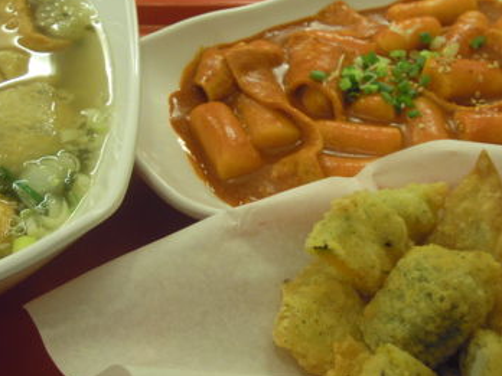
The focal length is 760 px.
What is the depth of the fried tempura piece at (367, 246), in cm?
28.2
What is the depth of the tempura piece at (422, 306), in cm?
25.3
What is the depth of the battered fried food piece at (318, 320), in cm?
30.2
